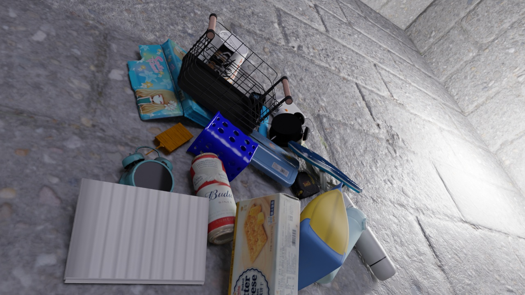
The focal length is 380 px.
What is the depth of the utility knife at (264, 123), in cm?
100.1
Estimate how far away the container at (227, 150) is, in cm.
79.5
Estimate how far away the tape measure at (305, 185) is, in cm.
92.0
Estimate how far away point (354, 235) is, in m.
0.788
